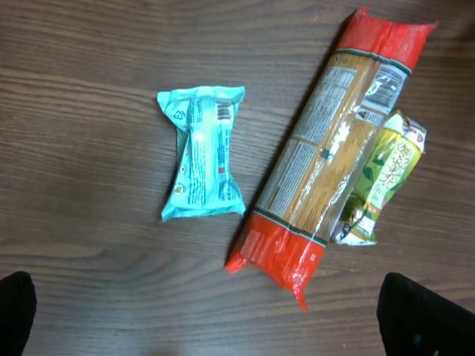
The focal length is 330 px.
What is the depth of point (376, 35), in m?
0.31
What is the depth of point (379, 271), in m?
0.36
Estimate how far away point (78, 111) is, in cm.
32.1
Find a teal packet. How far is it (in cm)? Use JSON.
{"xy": [201, 108], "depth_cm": 30.2}
